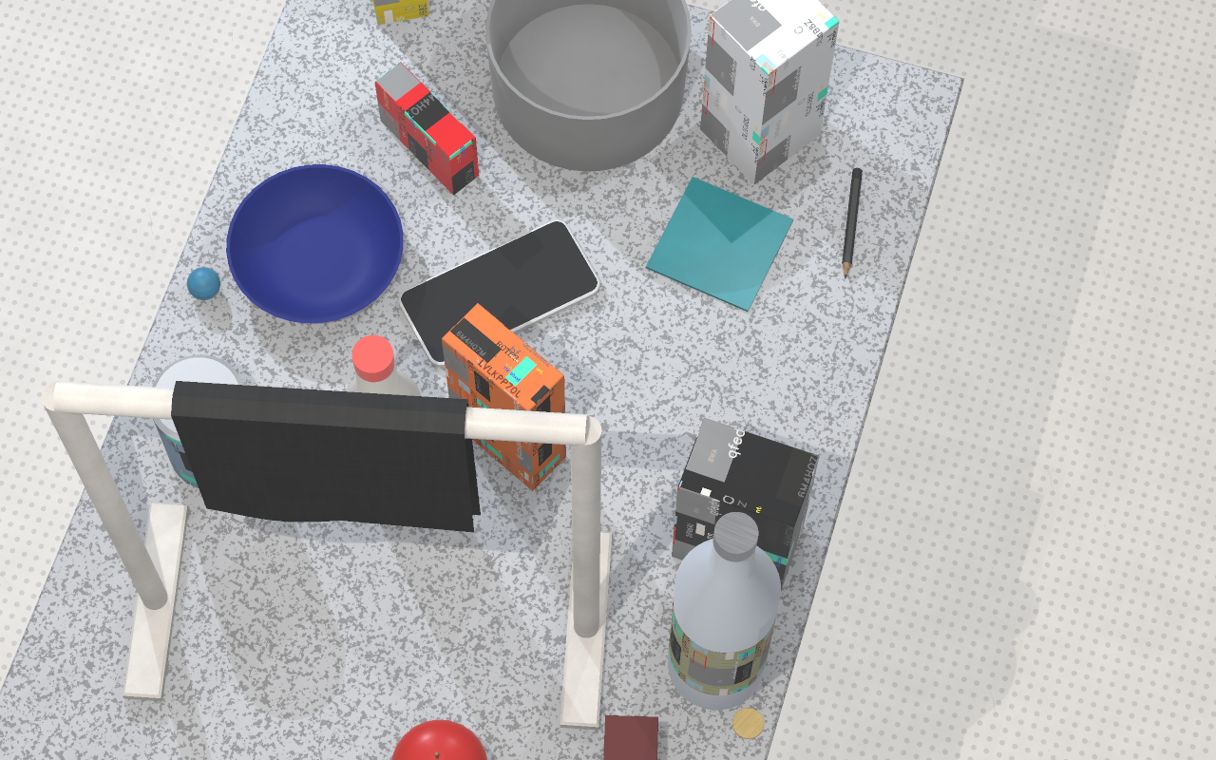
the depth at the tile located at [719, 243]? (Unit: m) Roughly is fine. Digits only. 2.2
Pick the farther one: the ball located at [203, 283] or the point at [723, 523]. ball located at [203, 283]
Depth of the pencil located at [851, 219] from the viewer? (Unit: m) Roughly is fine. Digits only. 2.2
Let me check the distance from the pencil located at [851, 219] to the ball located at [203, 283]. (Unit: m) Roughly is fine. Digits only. 0.5
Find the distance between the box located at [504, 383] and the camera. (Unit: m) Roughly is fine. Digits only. 1.9
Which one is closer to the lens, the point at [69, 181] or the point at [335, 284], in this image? point at [335, 284]
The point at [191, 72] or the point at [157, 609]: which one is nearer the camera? point at [157, 609]
